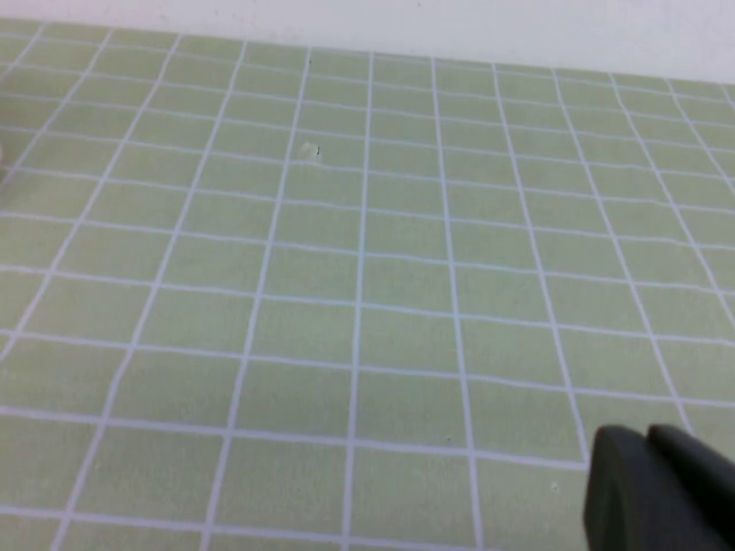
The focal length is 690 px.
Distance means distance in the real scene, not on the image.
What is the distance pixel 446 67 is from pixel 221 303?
0.317m

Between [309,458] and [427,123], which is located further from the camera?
[427,123]

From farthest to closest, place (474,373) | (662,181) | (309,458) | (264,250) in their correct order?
(662,181) → (264,250) → (474,373) → (309,458)

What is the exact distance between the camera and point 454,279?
36.5 cm

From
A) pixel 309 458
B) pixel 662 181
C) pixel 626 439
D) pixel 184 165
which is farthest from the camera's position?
pixel 662 181

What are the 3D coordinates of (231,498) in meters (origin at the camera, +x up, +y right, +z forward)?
(-0.077, -0.049, 0.258)

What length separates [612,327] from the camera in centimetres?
35.2

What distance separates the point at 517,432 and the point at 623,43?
1.314 feet

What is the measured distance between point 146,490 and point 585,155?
0.358 meters

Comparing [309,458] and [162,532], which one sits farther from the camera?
[309,458]

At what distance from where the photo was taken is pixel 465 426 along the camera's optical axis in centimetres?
29.5

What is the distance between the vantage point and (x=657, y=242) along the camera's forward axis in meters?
0.411

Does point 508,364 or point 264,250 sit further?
point 264,250

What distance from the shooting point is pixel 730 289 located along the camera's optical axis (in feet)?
1.269

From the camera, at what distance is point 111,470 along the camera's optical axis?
0.854 ft

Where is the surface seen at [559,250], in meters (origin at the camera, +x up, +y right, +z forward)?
(0.022, 0.110, 0.394)

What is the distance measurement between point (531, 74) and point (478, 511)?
15.86 inches

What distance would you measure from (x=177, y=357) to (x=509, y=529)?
154 millimetres

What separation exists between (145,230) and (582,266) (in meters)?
0.236

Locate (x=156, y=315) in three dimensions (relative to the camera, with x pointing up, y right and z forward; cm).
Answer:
(-1.1, -9.6, 32.0)

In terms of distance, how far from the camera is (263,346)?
31.4 cm

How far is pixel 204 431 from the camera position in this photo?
27.8 centimetres

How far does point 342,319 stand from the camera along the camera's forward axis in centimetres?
33.3
